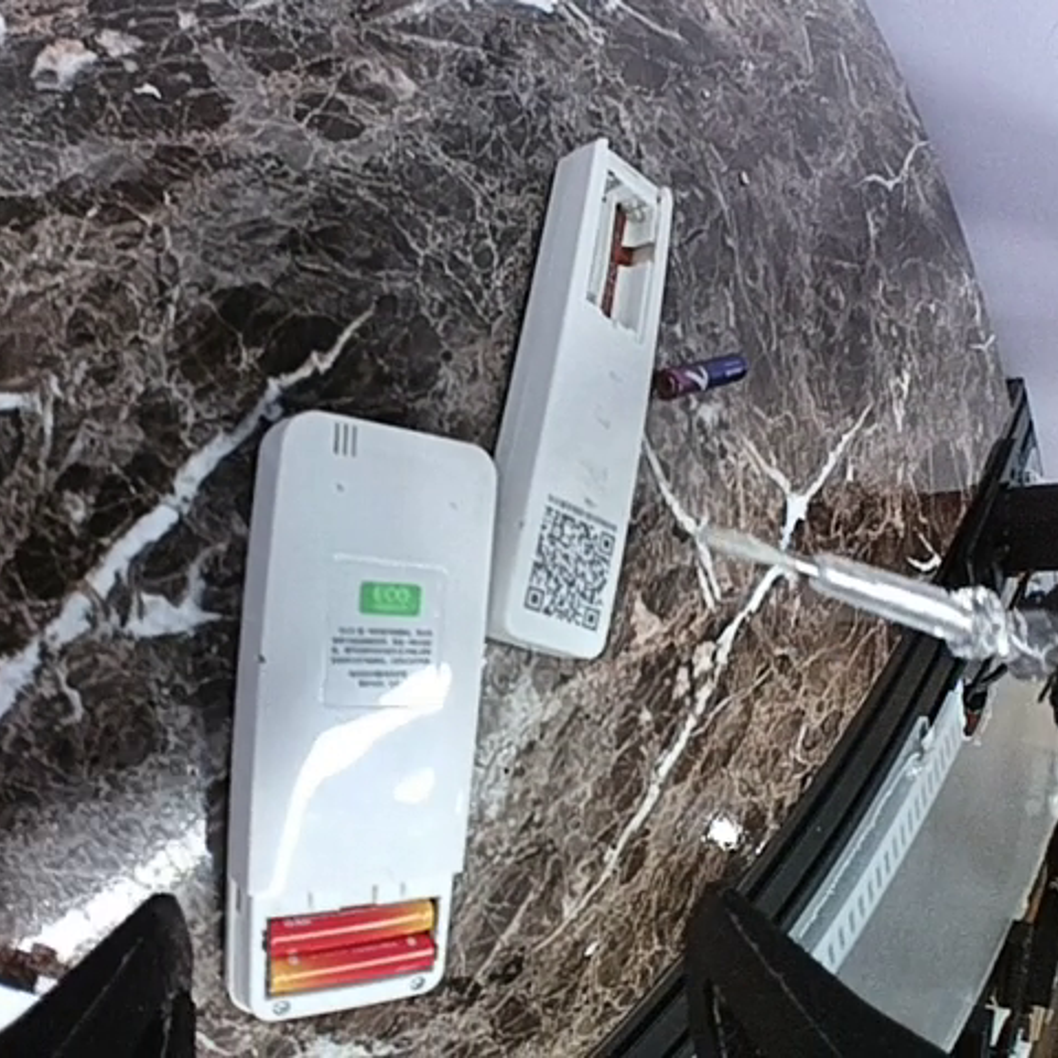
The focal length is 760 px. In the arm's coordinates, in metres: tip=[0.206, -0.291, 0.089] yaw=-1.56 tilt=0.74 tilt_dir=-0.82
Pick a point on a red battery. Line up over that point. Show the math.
Red battery: at (395, 957)
Going straight down, the gripper lands at: (269, 817)
Error right in the picture ≈ 0.030 m
Error up in the picture ≈ -0.042 m
Picture right, in the arm's axes = (cos(yaw), sin(yaw)) = (cos(-1.56), sin(-1.56)) = (0.011, -1.000)
Picture up, in the arm's axes = (-sin(yaw), cos(yaw)) = (1.000, 0.011)
Move = error right × picture right + error up × picture up = 0.030 × (0.011, -1.000) + (-0.042) × (1.000, 0.011) = (-0.042, -0.030) m
Goal = tip + move = (0.206, -0.291) + (-0.042, -0.030) = (0.164, -0.321) m
Length of the move = √((-0.042)² + (-0.030)²) = 0.052 m
Lined up before the move (within 0.02 m)? 0.052 ≥ 0.02, so no
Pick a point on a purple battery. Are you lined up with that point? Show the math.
Purple battery: at (699, 375)
Going straight down, the gripper lands at: (269, 817)
Error right in the picture ≈ 0.149 m
Error up in the picture ≈ 0.111 m
Picture right, in the arm's axes = (cos(yaw), sin(yaw)) = (cos(-1.56), sin(-1.56)) = (0.011, -1.000)
Picture up, in the arm's axes = (-sin(yaw), cos(yaw)) = (1.000, 0.011)
Move = error right × picture right + error up × picture up = 0.149 × (0.011, -1.000) + 0.111 × (1.000, 0.011) = (0.113, -0.148) m
Goal = tip + move = (0.206, -0.291) + (0.113, -0.148) = (0.319, -0.439) m
Length of the move = √(0.113² + (-0.148)²) = 0.186 m
Lined up (within 0.02 m)? 0.186 ≥ 0.02, so no
